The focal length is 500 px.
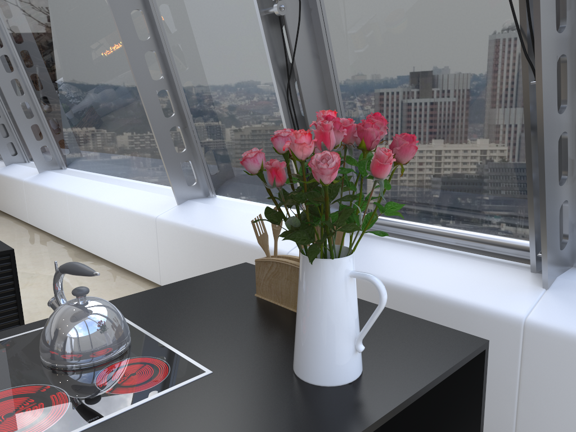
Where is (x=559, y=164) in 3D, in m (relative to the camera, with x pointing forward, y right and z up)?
(2.09, 1.14, 0.22)

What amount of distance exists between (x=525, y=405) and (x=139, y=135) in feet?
12.9

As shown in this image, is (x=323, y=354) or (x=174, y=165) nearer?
(x=323, y=354)

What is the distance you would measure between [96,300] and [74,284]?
3399 mm

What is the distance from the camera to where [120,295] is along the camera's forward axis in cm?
408

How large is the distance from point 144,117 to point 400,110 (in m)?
2.75

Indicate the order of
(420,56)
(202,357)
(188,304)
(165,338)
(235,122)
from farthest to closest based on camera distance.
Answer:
1. (235,122)
2. (420,56)
3. (188,304)
4. (165,338)
5. (202,357)

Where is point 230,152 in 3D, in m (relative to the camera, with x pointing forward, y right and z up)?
(3.81, -0.44, 0.49)

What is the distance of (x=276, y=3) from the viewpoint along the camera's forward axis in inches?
96.8

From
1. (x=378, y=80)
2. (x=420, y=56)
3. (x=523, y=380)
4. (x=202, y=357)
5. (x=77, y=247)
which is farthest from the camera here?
(x=77, y=247)

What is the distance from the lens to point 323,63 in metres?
2.75

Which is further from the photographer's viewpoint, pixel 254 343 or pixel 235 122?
pixel 235 122

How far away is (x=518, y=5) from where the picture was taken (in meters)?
1.96

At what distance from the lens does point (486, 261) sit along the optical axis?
2.36 meters

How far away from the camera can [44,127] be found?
656 cm

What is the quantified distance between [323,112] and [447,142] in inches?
61.3

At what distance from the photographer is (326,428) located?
953 millimetres

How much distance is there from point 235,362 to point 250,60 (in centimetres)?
241

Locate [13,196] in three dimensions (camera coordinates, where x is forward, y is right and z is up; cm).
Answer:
(696, -383, 27)

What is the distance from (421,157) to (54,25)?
13.8 feet

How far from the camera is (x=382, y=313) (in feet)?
4.86

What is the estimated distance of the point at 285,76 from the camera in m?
2.71

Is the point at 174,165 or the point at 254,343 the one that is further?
the point at 174,165
